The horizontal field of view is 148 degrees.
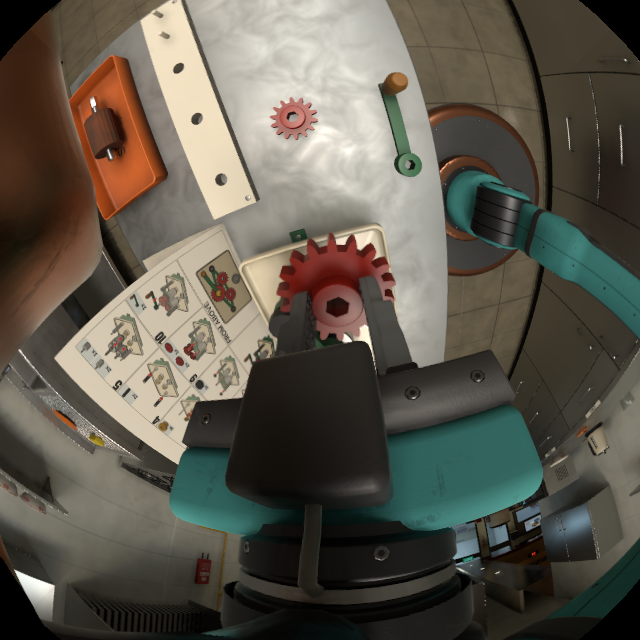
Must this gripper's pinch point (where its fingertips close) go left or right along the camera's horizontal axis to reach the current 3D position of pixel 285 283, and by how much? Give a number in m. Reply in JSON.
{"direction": "left", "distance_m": 0.034}

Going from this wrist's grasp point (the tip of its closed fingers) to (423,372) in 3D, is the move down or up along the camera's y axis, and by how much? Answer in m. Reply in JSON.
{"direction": "down", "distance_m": 0.031}

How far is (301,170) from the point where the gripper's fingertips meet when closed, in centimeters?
23.8

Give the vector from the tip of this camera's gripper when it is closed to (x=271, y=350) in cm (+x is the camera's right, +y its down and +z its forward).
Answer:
(-10.4, 7.3, 31.0)

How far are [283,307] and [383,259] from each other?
7.3cm

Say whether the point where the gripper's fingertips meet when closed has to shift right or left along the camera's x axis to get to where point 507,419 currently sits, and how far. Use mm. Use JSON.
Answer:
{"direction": "right", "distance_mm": 38}

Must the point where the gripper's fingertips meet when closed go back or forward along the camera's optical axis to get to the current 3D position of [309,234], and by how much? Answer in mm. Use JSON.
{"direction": "forward", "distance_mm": 198}

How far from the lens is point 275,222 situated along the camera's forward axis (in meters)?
0.345

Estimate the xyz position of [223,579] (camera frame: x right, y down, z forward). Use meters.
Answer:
(-1.005, 2.702, 1.411)

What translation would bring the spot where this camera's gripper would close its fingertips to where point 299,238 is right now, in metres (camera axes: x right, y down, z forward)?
(-0.041, -0.106, 0.194)

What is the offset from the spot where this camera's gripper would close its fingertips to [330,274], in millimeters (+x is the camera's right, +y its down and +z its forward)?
(-4, -13, -9)

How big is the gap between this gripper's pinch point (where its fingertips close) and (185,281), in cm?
24.7

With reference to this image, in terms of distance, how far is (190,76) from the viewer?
18.0cm

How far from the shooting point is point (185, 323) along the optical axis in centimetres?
31.2

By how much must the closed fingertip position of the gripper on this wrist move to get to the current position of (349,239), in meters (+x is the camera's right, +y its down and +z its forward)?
(0.007, -0.033, -0.017)

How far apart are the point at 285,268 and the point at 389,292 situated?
0.233 ft

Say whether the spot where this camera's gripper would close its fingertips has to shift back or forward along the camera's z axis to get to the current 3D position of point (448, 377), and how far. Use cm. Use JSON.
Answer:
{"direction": "back", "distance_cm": 9.3}

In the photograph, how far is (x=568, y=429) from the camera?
0.868m

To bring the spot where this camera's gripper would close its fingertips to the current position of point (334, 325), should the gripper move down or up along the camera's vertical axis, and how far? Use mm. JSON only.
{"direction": "down", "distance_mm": 18}

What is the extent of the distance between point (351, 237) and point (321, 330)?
69 mm
